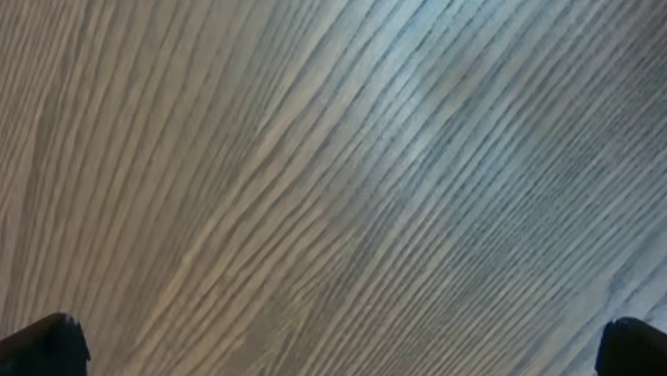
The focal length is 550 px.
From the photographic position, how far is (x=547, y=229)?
236mm

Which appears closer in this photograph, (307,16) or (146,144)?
(307,16)

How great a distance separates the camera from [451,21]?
0.725 ft

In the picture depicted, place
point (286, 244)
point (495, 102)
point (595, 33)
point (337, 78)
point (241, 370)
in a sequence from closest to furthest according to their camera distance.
point (595, 33), point (495, 102), point (337, 78), point (286, 244), point (241, 370)

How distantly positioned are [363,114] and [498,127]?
6.0cm

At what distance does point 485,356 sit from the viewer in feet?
0.874

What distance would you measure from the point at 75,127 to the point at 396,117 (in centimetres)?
19.0

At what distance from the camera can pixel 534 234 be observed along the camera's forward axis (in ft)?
0.782

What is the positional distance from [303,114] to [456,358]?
139 millimetres

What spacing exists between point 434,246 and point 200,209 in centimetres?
12.7

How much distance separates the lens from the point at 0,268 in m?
0.379

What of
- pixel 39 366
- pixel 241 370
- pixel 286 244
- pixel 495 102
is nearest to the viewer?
pixel 39 366

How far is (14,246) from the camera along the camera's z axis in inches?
14.42

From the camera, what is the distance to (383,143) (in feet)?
0.819

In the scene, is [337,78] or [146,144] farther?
[146,144]

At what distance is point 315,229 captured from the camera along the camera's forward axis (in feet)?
0.911

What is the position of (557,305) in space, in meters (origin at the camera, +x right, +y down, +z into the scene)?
(0.099, 0.052, 0.245)

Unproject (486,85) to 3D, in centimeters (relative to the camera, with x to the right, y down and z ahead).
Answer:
(6.4, -4.3, 22.5)

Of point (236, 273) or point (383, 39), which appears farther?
point (236, 273)

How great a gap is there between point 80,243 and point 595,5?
30.9 cm

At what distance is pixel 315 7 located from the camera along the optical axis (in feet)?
0.787

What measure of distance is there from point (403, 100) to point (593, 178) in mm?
84

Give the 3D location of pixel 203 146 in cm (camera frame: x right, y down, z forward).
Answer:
(-6.7, -2.2, 28.6)
